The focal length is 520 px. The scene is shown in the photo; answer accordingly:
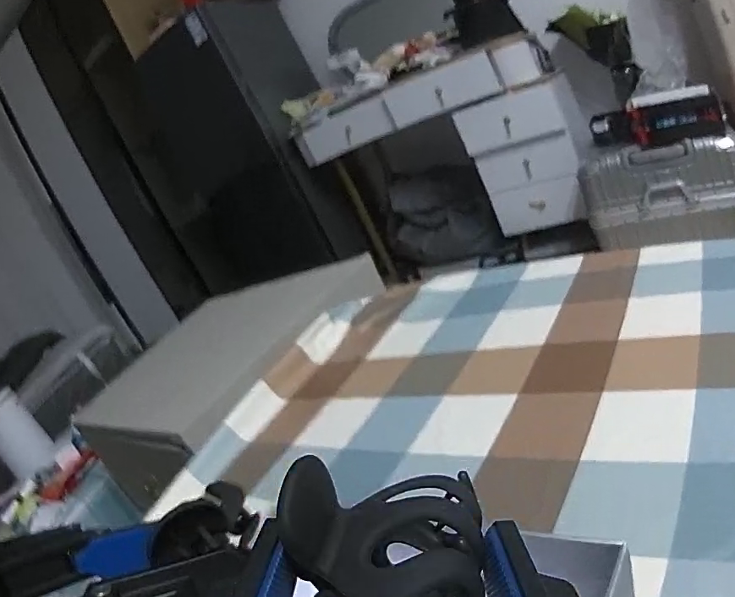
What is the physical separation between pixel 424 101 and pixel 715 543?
1.633 meters

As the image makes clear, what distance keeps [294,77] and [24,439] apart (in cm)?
177.7

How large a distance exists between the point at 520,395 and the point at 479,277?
0.822 ft

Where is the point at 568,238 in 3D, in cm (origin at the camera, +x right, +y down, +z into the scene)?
(66.8, -22.2, 166.2)

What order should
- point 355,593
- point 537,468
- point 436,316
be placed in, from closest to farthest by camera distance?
point 355,593
point 537,468
point 436,316

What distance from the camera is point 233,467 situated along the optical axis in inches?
17.79

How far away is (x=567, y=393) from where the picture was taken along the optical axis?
0.331m

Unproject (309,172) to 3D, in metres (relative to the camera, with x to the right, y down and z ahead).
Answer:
(-0.232, -0.514, 2.071)

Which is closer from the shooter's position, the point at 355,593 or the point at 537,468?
the point at 355,593

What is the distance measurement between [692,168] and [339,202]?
4.608 feet

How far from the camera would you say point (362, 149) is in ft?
7.168

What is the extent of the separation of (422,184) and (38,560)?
1.995 metres

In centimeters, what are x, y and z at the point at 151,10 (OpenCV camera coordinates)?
(-106.3, -148.6, 216.5)

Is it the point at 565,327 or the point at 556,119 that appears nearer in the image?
the point at 565,327

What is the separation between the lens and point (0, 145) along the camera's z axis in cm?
276.7

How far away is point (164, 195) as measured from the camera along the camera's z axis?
2.493 m

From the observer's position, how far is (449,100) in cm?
158.2

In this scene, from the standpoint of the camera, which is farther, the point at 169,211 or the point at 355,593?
the point at 169,211

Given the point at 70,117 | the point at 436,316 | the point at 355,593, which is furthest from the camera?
the point at 70,117

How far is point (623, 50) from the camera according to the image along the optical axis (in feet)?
4.860

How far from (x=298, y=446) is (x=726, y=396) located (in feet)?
1.094

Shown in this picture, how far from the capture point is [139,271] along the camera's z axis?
288.5 cm

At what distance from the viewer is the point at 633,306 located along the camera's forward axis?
0.388 m
